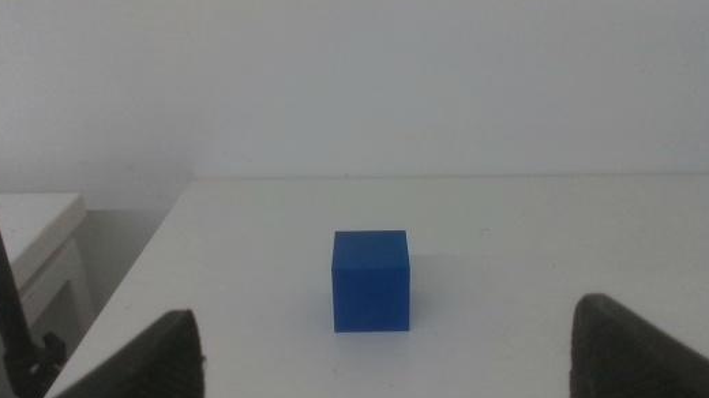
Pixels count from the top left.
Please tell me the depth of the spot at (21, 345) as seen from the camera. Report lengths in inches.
19.2 inches
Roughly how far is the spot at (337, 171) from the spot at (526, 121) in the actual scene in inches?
7.9 inches
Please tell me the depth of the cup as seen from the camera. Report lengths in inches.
can't see any cup
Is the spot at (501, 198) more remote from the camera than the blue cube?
yes
